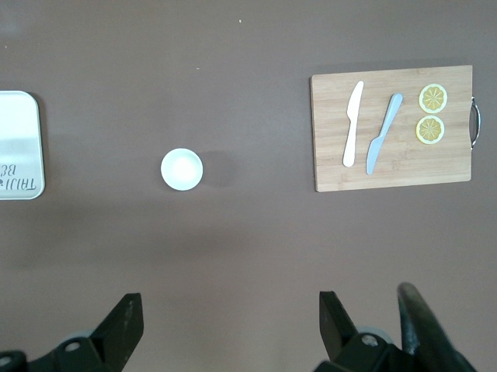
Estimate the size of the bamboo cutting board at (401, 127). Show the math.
Actual span ≈ 32.7 cm
Opposite edges: (313, 133), (468, 124)
Span in pixels = √((468 - 313)² + (133 - 124)²) = 155 px
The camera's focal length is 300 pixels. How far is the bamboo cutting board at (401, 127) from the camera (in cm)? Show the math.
Distance from the camera = focal length × actual span / span in pixels = 300 × 32.7 / 155 = 63.3 cm
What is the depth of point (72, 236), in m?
0.639
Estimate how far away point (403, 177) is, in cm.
63.1
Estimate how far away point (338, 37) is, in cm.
60.9
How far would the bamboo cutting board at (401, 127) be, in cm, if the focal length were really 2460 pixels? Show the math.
Distance from the camera = focal length × actual span / span in pixels = 2460 × 32.7 / 155 = 519.0 cm
